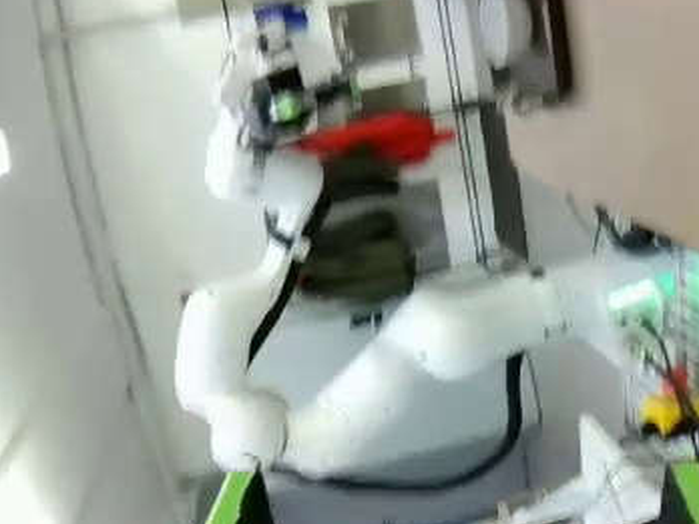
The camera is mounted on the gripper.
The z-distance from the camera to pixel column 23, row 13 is 335.2 centimetres.
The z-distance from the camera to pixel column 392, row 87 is 416.3 centimetres.
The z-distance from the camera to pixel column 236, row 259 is 417.5 centimetres.
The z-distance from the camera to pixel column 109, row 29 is 382.1 centimetres.
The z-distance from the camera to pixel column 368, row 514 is 451.3 centimetres.
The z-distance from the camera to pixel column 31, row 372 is 300.7 centimetres.
